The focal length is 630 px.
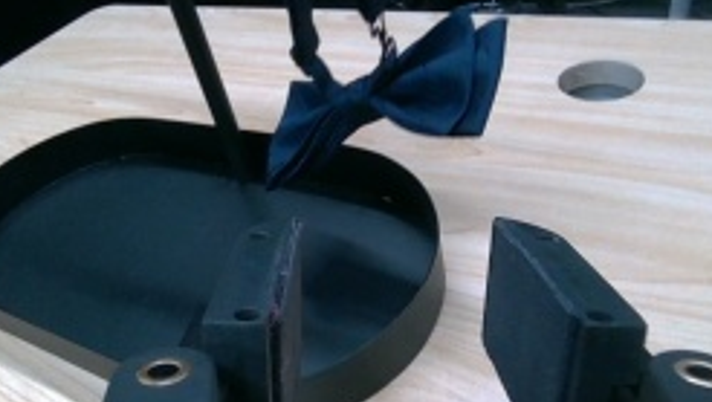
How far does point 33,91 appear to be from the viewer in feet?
1.817

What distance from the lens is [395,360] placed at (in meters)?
0.241

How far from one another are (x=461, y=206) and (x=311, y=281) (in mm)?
87

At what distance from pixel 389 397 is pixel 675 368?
0.185 meters

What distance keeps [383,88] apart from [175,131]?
0.628 feet

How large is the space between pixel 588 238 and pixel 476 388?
0.096 metres

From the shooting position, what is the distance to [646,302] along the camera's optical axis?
256 millimetres

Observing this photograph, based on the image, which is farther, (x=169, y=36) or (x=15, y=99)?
(x=169, y=36)

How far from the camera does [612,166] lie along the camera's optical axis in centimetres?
32.6

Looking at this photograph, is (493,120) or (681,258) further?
(493,120)

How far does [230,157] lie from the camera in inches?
14.06

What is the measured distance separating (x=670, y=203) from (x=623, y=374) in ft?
0.828

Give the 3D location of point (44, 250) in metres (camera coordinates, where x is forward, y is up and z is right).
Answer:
(0.361, -0.029, -0.182)

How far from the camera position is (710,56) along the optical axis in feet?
1.271

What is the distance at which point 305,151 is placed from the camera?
263 mm

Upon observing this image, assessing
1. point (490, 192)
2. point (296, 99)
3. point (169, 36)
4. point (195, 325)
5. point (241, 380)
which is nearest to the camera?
point (241, 380)

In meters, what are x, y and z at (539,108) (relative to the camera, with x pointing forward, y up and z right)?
(0.379, 0.054, 0.109)

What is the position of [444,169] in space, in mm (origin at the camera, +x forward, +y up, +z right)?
(350, 17, 48)

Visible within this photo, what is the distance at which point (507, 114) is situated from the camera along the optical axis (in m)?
0.381

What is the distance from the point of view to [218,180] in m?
0.379

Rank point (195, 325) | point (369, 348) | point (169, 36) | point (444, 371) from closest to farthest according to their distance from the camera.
point (369, 348) → point (444, 371) → point (195, 325) → point (169, 36)

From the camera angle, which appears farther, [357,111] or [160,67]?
[160,67]

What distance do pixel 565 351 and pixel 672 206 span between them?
0.252 metres
